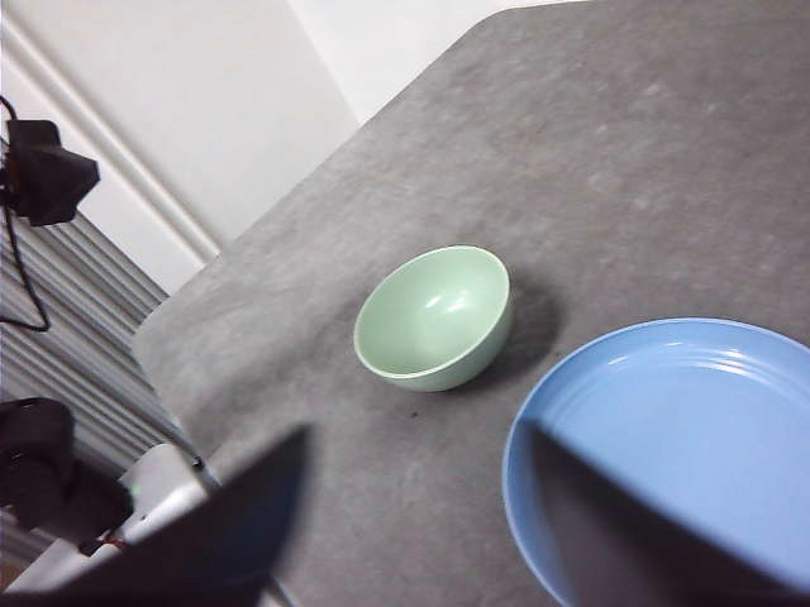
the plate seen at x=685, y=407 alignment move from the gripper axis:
right: 6.5 inches, down: 4.6 inches
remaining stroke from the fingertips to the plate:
7.9 inches
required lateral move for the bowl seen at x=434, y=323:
right
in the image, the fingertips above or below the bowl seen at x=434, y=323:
below
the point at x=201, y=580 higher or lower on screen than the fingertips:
lower
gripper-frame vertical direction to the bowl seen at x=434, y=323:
down
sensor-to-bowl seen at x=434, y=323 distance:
20.1 inches
